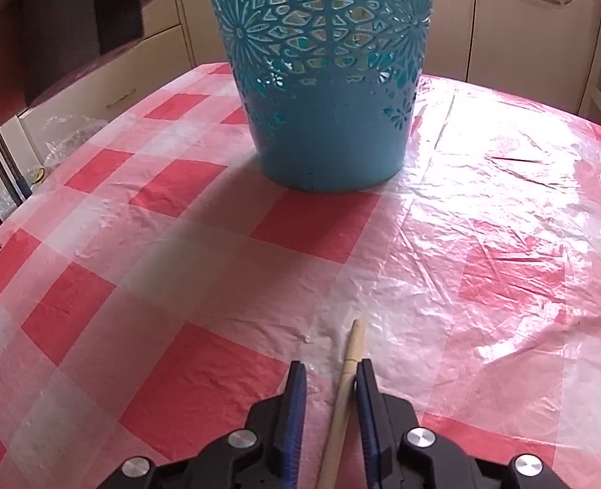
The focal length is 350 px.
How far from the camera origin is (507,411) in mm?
101

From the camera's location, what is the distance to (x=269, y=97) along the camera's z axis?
0.17m

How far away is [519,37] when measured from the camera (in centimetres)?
71.2

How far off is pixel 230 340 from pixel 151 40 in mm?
1405

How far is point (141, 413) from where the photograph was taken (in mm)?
122

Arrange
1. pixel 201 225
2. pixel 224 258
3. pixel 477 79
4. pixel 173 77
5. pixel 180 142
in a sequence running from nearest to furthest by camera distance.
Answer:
1. pixel 224 258
2. pixel 201 225
3. pixel 180 142
4. pixel 477 79
5. pixel 173 77

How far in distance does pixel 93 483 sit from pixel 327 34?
21.1cm

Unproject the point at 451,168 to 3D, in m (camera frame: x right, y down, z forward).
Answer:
(0.098, -0.052, 0.211)

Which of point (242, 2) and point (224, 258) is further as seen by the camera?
point (224, 258)

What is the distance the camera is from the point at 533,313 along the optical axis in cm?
12.9

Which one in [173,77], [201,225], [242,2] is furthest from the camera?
[173,77]

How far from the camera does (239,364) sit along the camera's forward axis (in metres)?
0.13

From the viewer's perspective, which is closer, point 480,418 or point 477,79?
point 480,418

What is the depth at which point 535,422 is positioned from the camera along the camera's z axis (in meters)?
0.10

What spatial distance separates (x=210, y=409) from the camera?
0.398 ft

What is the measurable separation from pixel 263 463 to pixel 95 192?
259mm

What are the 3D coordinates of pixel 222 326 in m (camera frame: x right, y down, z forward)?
(-0.035, 0.035, 0.149)

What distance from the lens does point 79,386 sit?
0.13 metres

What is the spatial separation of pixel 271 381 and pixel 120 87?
4.354ft

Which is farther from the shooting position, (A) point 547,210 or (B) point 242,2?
(A) point 547,210

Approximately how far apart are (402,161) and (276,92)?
0.314 feet

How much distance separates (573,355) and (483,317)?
47 millimetres

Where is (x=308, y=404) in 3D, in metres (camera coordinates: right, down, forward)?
(0.002, 0.058, 0.118)
